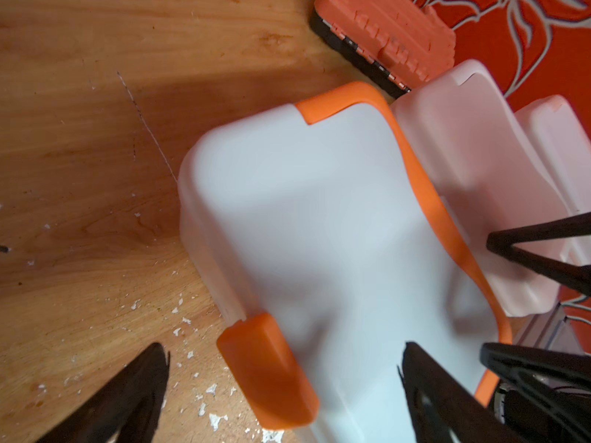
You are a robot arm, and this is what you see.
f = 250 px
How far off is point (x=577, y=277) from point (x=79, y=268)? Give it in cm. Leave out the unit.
37.3
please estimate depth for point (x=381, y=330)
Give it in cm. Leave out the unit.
13.3
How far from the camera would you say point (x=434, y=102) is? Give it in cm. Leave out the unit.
20.7
